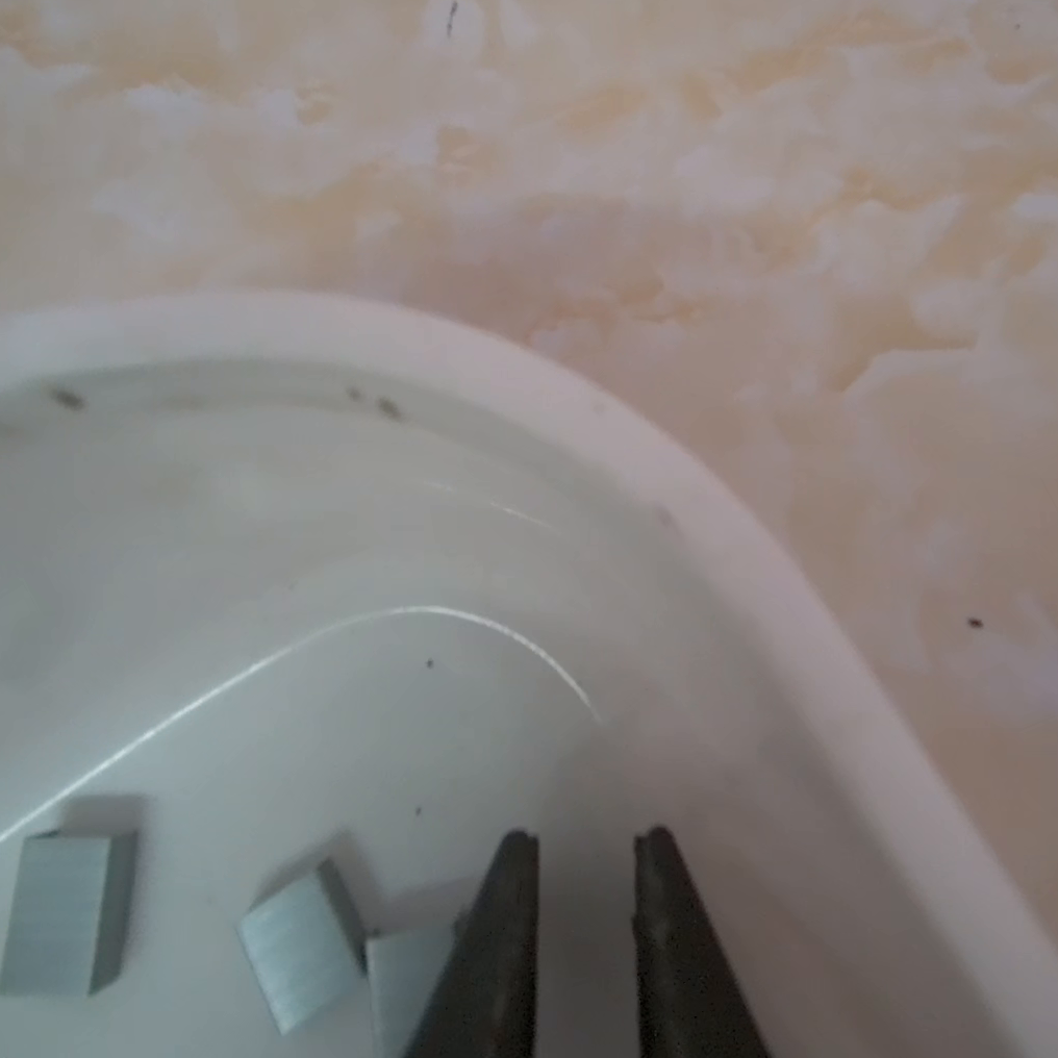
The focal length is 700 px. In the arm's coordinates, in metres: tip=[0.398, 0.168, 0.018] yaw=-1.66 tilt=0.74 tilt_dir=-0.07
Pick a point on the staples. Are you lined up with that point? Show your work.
Staples: at (405, 991)
Spot straight below the gripper: (577, 861)
Offset right in the image: about -0.024 m
Offset up in the image: about -0.015 m
Image right, in the arm's axes = (cos(yaw), sin(yaw)) = (cos(-1.66), sin(-1.66)) = (-0.089, -0.996)
Image up, in the arm's axes = (-sin(yaw), cos(yaw)) = (0.996, -0.089)
Move = offset right * image right + offset up * image up = -0.024 * (-0.089, -0.996) + (-0.015) * (0.996, -0.089) = (-0.013, 0.025) m
Target = tip + move = (0.398, 0.168) + (-0.013, 0.025) = (0.385, 0.193) m
Length of the move = sqrt((-0.013)^2 + 0.025^2) = 0.028 m
Lined up (within 0.02 m)? 0.028 >= 0.02, so no
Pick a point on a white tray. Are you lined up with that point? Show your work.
White tray: at (350, 330)
Spot straight below the gripper: (577, 861)
Offset right in the image: about -0.016 m
Offset up in the image: about 0.047 m
Image right, in the arm's axes = (cos(yaw), sin(yaw)) = (cos(-1.66), sin(-1.66)) = (-0.089, -0.996)
Image up, in the arm's axes = (-sin(yaw), cos(yaw)) = (0.996, -0.089)
Move = offset right * image right + offset up * image up = -0.016 * (-0.089, -0.996) + 0.047 * (0.996, -0.089) = (0.048, 0.012) m
Target = tip + move = (0.398, 0.168) + (0.048, 0.012) = (0.446, 0.180) m
Length of the move = sqrt(0.048^2 + 0.012^2) = 0.049 m
Lined up (within 0.02 m)? 0.049 >= 0.02, so no
